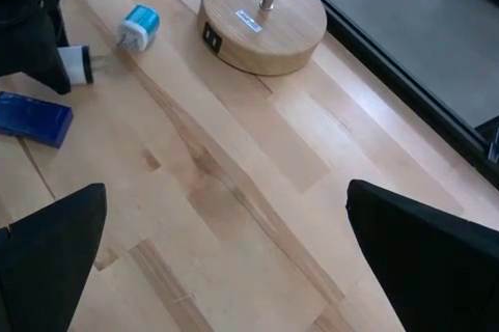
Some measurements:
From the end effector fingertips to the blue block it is 9.2 inches.
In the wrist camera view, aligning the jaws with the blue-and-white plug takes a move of 2.8 inches to the left and 1.7 inches up.
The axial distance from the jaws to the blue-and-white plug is 9.8 inches.
